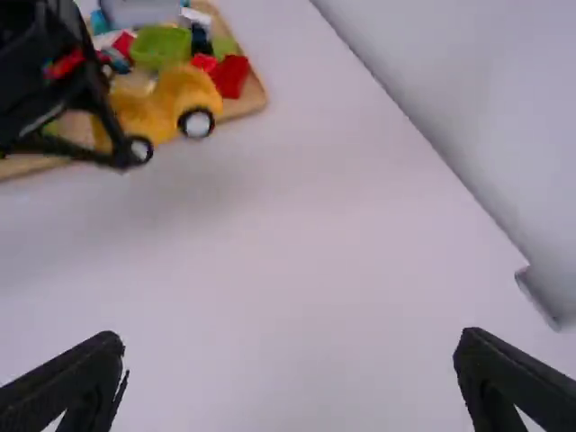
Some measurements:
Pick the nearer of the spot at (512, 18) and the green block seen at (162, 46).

spot at (512, 18)

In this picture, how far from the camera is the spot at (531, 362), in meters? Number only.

0.071

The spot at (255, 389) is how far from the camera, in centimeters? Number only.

29.9

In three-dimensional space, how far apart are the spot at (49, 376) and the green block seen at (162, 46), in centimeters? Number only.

48.7

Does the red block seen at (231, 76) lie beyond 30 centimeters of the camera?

yes

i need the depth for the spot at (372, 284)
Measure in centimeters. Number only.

35.6

